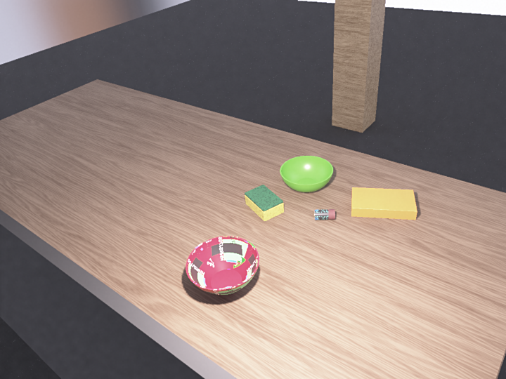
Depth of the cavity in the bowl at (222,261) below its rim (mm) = 61
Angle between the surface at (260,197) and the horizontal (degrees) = 0
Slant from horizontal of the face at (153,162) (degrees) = 0
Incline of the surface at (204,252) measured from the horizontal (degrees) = 62
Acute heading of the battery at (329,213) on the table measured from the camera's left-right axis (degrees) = 4
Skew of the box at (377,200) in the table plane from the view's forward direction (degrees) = 75
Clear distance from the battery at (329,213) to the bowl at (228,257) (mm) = 209
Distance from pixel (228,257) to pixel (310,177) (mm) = 389
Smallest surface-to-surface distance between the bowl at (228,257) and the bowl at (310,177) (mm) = 251
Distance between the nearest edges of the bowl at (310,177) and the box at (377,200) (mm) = 62
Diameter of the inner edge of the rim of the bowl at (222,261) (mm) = 150
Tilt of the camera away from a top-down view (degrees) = 54
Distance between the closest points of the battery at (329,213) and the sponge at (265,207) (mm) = 80
